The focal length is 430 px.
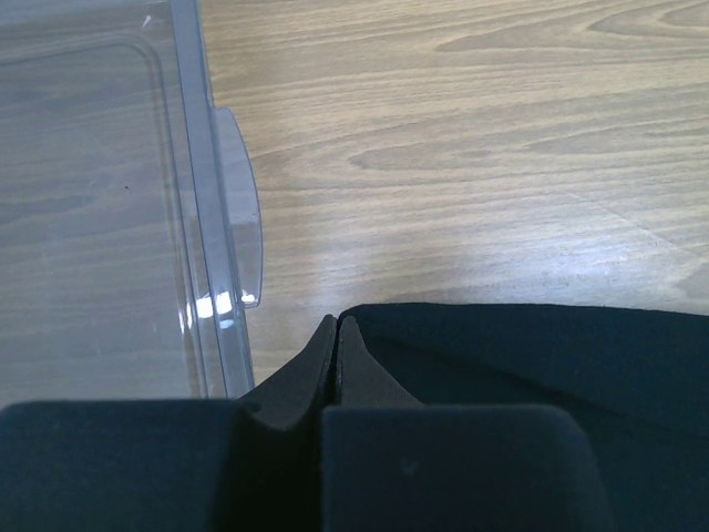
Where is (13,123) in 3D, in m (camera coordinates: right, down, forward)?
(-0.231, -0.100, 0.288)

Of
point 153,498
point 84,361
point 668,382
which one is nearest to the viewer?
point 153,498

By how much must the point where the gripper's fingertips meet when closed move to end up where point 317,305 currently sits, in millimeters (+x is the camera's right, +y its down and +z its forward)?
(-20, 5, 128)

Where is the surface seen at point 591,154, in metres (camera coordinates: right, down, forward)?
(0.149, -0.075, 0.274)

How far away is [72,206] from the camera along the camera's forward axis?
28.5cm

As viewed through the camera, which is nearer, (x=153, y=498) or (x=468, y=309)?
(x=153, y=498)

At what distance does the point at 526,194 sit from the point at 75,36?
317mm

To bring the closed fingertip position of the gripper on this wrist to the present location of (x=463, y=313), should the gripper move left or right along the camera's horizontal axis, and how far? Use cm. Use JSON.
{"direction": "right", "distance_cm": 7.2}

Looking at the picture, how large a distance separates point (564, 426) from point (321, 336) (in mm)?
92

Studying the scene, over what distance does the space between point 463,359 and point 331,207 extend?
12.6 centimetres

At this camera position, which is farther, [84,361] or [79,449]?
[84,361]

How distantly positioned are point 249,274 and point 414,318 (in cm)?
10.9

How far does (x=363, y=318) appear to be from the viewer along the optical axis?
0.893 feet

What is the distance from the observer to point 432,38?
0.281 meters

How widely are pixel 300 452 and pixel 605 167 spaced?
0.291 metres

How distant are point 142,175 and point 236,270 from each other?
0.451 feet

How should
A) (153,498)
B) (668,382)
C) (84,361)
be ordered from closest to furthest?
1. (153,498)
2. (668,382)
3. (84,361)

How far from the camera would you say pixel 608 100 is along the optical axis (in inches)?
10.80

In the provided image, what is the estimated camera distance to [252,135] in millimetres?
283

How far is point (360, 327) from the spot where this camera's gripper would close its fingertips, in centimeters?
12.3

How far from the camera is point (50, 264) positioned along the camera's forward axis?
285 millimetres

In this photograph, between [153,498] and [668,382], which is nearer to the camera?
[153,498]

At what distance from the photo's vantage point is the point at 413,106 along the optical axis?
28.0 centimetres

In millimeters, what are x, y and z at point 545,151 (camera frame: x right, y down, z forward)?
(120, -77, 275)

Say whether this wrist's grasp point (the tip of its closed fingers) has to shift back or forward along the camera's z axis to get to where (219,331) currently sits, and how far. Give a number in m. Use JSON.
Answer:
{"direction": "forward", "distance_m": 0.045}

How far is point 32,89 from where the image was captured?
28.9cm

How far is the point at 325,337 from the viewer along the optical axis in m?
0.119
